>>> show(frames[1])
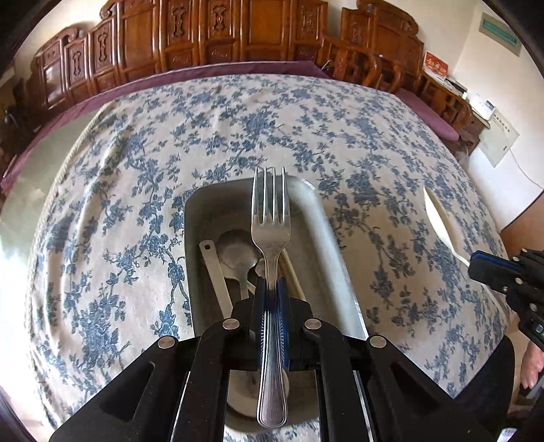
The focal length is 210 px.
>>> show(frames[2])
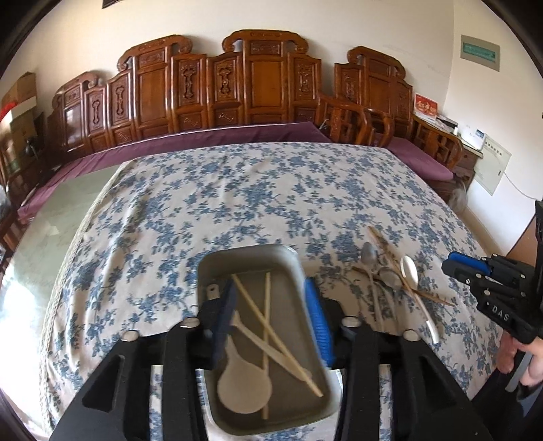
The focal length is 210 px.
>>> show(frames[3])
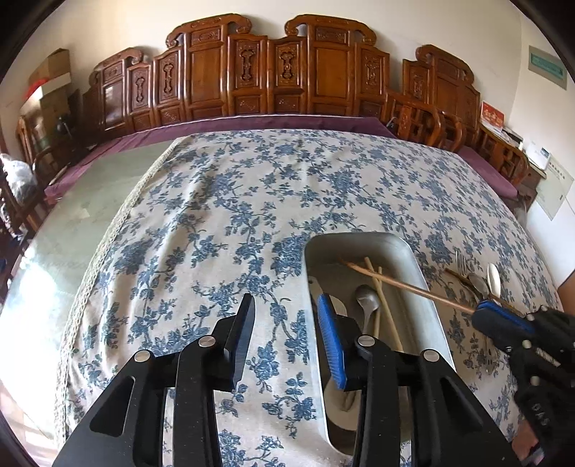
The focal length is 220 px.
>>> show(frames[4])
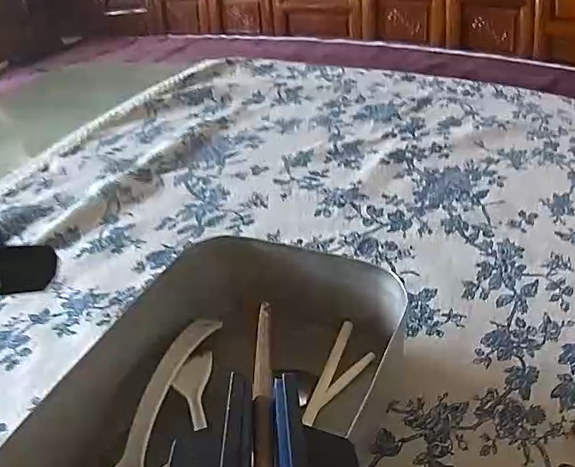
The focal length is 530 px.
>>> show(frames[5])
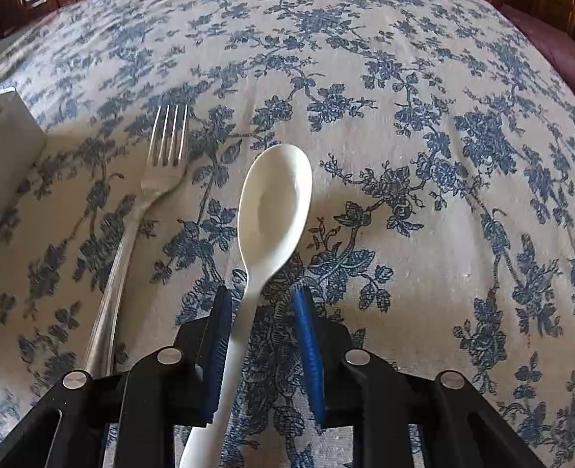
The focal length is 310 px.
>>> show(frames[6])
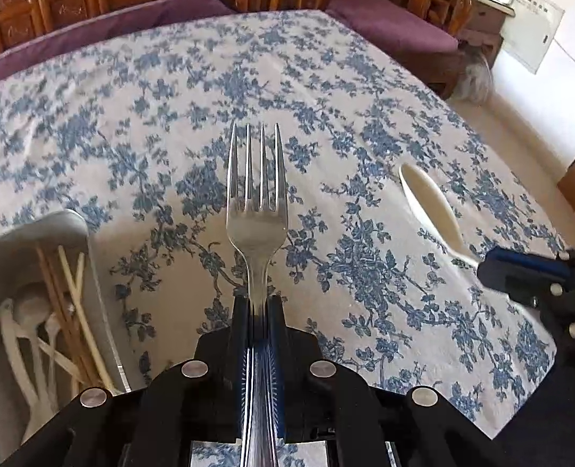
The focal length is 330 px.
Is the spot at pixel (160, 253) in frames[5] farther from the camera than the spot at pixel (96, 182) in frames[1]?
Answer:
No
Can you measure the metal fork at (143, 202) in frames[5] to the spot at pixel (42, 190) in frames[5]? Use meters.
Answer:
0.094 m
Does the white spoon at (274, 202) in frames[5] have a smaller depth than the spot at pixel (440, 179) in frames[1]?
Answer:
Yes
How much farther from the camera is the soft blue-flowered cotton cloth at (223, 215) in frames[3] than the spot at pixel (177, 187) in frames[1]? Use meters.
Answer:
0.078 m
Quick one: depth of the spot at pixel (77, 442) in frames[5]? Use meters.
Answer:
0.045 m
